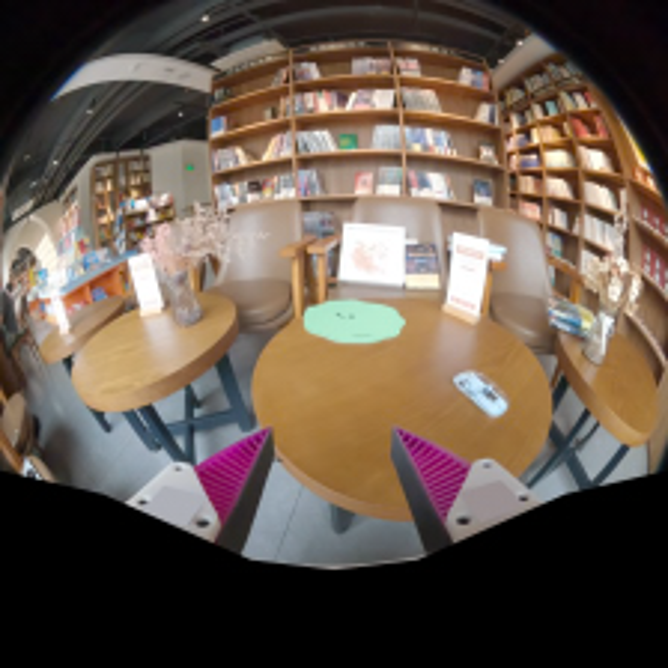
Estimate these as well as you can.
[request] How long would a straight line from the round wooden table at column 359, row 404 to the white sign at column 374, row 257 be? [cm]
[reply] 90.6 cm
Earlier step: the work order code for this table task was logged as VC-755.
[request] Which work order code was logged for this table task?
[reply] VC-755
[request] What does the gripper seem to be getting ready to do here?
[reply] It seems about to handle something on the round wooden table, perhaps the small pale patterned object.
[request] Please report the distance between the lens and the spot at column 481, row 392. [cm]
[reply] 37.8 cm
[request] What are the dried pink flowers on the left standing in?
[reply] They are standing in a clear vase on the wooden table to the left.
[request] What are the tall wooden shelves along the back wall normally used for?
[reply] Storing and displaying books
